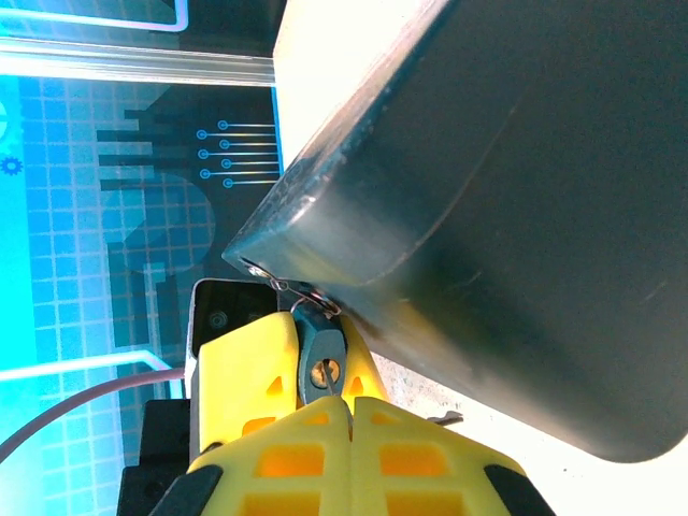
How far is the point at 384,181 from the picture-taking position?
0.06m

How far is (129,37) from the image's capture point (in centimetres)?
68.1

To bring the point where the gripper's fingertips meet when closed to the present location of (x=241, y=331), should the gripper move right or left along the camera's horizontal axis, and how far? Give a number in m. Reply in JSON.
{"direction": "left", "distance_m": 0.032}

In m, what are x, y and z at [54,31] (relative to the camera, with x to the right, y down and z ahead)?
(-0.452, -0.358, 0.647)

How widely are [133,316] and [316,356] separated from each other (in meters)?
0.68

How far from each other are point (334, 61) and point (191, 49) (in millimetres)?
428

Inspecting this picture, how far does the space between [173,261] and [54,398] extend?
0.27 metres

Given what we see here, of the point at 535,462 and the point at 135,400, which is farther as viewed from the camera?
the point at 135,400

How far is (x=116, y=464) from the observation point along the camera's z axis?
2.171ft

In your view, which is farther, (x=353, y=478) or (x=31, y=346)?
(x=31, y=346)

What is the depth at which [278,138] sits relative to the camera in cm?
81.1

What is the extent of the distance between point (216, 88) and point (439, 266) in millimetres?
818

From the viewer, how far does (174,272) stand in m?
0.72

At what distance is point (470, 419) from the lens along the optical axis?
0.26 m

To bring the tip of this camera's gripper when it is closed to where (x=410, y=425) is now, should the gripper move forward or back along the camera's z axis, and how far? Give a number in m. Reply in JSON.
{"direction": "back", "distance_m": 0.017}

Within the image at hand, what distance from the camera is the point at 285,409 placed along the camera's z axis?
11.2cm

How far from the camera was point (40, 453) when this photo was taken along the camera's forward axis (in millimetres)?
629

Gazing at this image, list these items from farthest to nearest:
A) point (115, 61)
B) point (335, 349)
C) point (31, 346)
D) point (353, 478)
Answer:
point (115, 61) → point (31, 346) → point (335, 349) → point (353, 478)

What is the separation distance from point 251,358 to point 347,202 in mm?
67

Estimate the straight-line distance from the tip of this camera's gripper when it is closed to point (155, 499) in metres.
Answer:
0.10

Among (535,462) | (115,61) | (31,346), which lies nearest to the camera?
(535,462)

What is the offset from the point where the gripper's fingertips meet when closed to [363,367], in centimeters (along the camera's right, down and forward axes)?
(0.4, -0.5, 2.8)

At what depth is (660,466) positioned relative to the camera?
14.8 cm

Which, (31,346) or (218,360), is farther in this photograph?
(31,346)

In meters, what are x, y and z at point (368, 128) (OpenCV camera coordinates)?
(0.003, -0.019, 0.060)

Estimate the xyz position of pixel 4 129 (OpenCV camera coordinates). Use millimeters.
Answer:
(-540, -211, 660)

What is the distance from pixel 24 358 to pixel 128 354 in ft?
0.47
